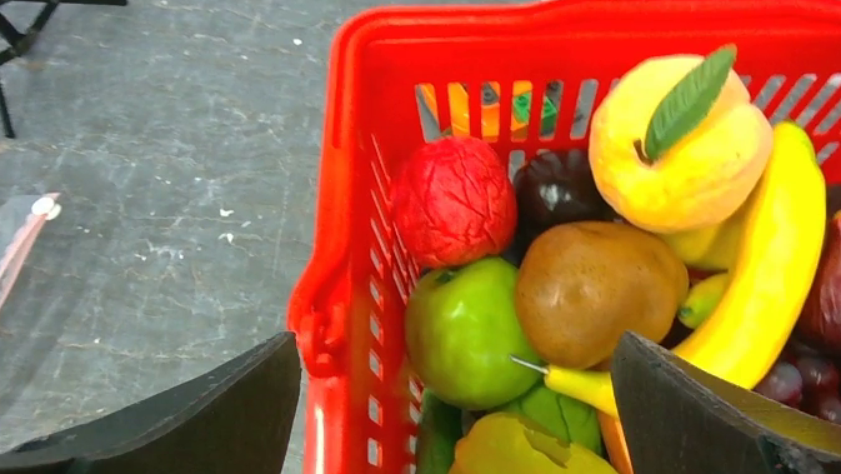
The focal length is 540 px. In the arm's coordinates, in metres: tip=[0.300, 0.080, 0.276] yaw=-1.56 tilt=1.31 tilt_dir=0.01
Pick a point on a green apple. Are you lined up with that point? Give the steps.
Green apple: pixel (465, 335)
Where the gripper would land if it went straight down: (454, 428)
Offset right in the image ~ 0.004 m
Offset up in the image ~ 0.036 m
Image right, in the arm's axes = (cos(yaw), sin(yaw)) = (cos(-1.56), sin(-1.56)) = (0.011, -1.000)
Image up, in the arm's axes = (-sin(yaw), cos(yaw)) = (1.000, 0.011)
Move = offset right * image right + offset up * image up = 0.004 * (0.011, -1.000) + 0.036 * (1.000, 0.011) = (0.036, -0.004) m
Goal = tip + move = (0.300, 0.080) + (0.036, -0.004) = (0.336, 0.076) m
Length of the move = sqrt(0.036**2 + (-0.004)**2) = 0.036 m
Lined up (within 0.02 m)? 0.036 >= 0.02, so no
